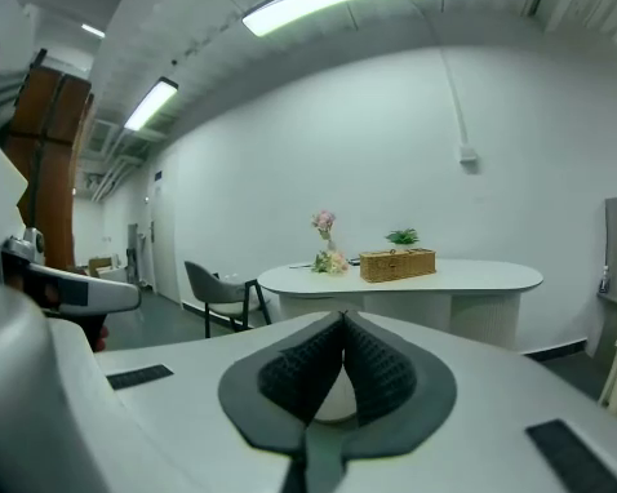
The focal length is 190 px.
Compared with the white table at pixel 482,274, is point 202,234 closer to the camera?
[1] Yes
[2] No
2
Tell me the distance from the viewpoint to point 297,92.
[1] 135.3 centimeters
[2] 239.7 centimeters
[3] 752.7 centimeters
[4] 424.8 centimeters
1
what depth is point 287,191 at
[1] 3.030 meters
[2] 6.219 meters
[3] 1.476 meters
3
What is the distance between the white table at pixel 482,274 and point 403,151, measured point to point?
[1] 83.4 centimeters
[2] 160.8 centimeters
1
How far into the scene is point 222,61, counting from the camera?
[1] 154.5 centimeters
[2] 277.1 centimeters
1
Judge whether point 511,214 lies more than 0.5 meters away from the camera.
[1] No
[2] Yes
2
